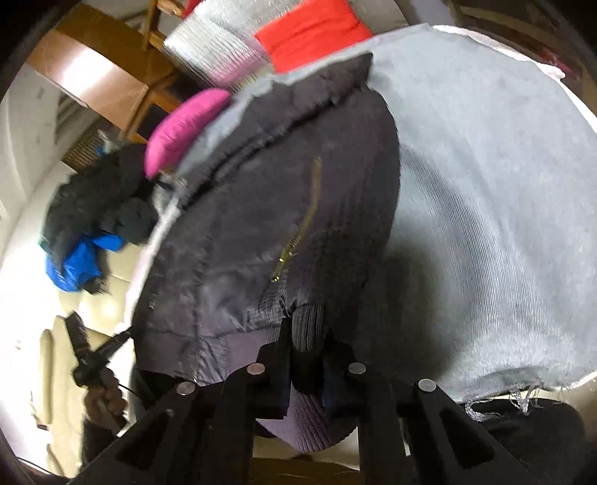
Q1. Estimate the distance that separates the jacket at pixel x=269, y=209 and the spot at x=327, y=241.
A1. 13 cm

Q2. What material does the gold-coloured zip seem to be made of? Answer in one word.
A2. Metal

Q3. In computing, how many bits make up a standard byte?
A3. Eight bits

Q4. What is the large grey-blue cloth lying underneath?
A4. A dark puffy jacket

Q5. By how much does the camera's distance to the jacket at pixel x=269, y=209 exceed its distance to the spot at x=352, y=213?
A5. 10 cm

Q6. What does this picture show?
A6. A wide-angle view from a gripper camera shows a dark zippered jacket laid out on a grey-blue covered surface, with colourful cushions at the far end and a chair with clothes on it to the left.

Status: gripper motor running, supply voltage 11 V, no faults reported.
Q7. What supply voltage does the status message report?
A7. 11 V

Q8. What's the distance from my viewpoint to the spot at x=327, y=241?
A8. 13 cm

